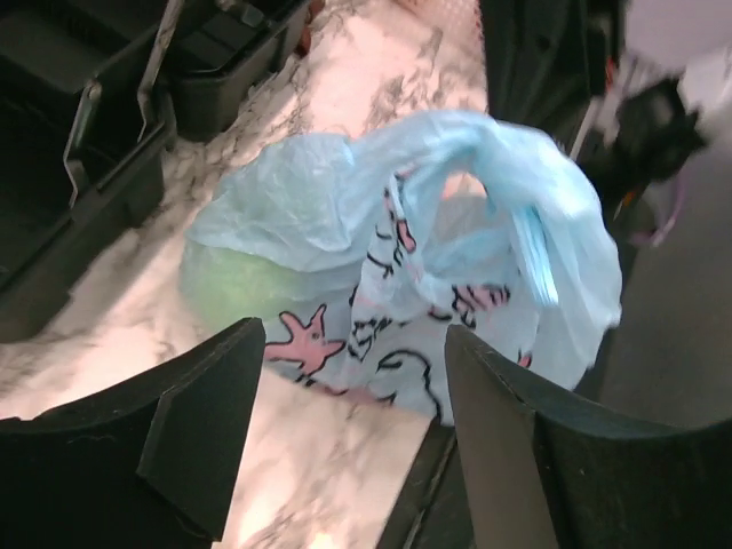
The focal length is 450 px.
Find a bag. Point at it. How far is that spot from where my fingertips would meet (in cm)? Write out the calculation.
Where the fingertips would meet: at (349, 336), depth ≈ 14.9 cm
Bag: at (332, 239), depth ≈ 26.7 cm
Forward = object depth − fingertip depth = 26.7 − 14.9 = 11.8 cm
Right of the fingertips ≈ -1.6 cm
Down from the fingertips ≈ -4.3 cm
Total distance = √(forward² + right² + down²) = √(11.8² + (-1.6)² + (-4.3)²) = 12.7 cm
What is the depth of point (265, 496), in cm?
33.9
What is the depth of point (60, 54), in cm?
27.7
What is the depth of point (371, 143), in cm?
25.9
